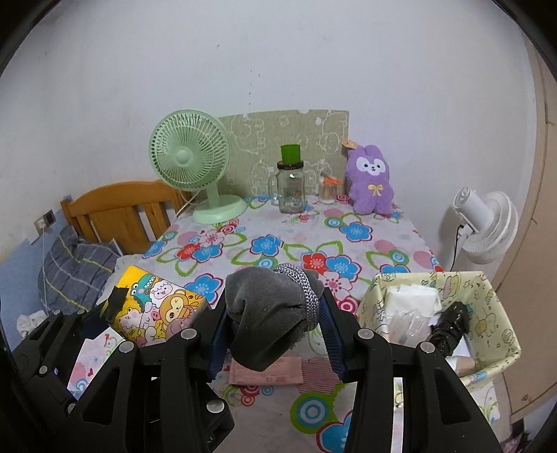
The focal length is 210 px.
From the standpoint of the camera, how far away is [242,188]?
0.73 meters

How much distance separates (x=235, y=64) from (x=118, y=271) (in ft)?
2.63

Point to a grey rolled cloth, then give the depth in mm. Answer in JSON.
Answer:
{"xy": [272, 314], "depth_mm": 88}

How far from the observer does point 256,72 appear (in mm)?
505

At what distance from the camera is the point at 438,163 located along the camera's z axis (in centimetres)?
58.1

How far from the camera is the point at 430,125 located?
517mm

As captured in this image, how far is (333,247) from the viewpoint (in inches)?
17.92

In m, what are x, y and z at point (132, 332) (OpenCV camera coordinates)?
(-0.088, 0.057, 0.100)

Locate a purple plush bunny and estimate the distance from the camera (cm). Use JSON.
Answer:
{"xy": [371, 185], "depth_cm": 54.1}

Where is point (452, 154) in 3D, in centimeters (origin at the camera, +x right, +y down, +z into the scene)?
(65.0, -31.3, 54.8)

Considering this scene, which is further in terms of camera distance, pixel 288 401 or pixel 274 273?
pixel 288 401

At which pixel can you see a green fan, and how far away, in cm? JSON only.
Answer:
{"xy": [191, 167], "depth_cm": 46.3}

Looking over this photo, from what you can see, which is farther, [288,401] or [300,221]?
[300,221]

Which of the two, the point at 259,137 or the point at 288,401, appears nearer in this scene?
the point at 288,401

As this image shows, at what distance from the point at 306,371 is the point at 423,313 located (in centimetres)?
16.6

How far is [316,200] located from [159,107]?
642 mm

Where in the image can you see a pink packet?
(266, 371)

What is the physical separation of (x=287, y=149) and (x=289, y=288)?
0.49 metres

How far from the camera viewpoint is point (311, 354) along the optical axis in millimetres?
260

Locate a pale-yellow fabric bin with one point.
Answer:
[494, 314]

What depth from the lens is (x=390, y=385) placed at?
4.8cm

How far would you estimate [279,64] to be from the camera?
486mm
